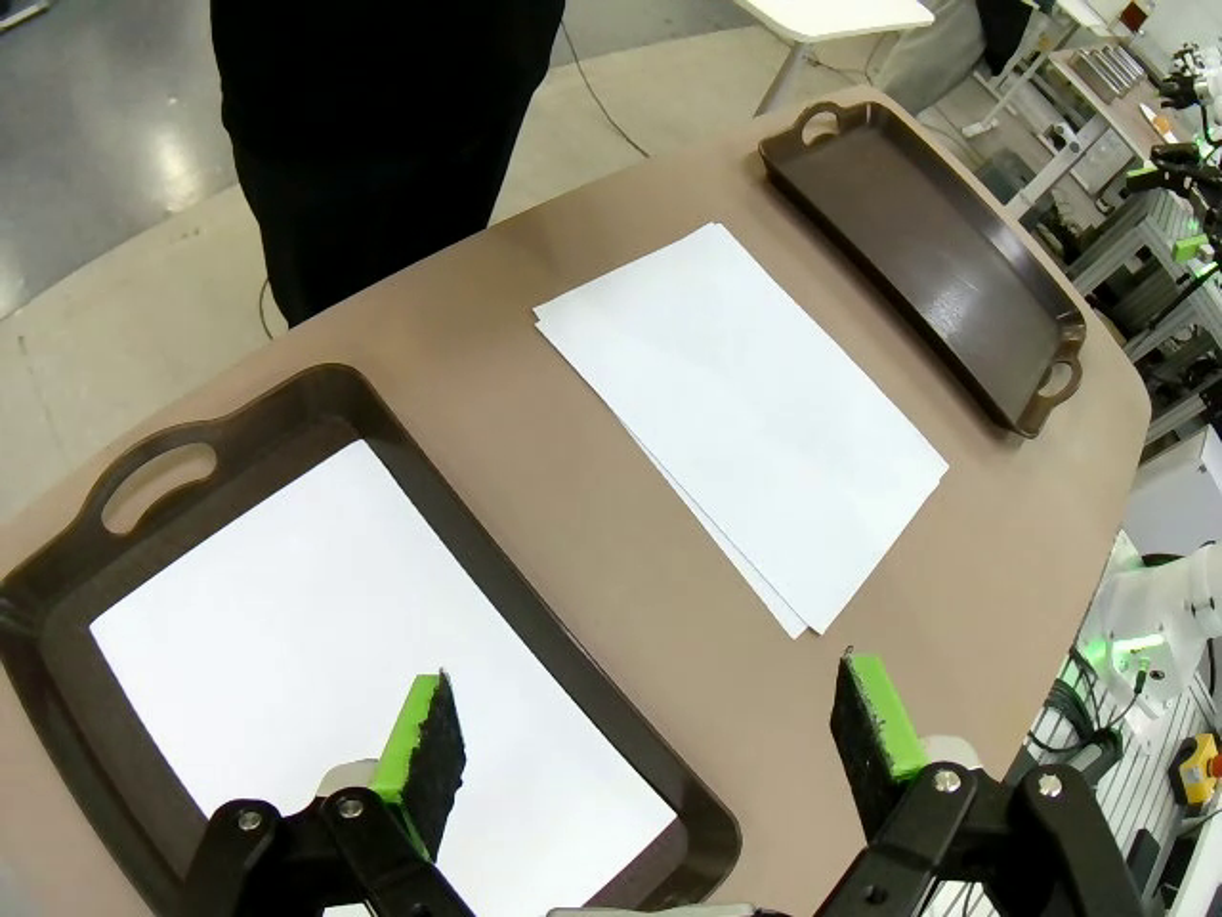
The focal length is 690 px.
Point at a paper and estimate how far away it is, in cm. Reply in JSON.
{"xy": [778, 440], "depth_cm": 50.4}
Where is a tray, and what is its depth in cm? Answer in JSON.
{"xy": [881, 191], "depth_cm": 67.8}
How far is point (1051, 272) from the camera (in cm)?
70.7
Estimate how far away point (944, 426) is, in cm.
56.7
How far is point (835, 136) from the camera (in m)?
0.69
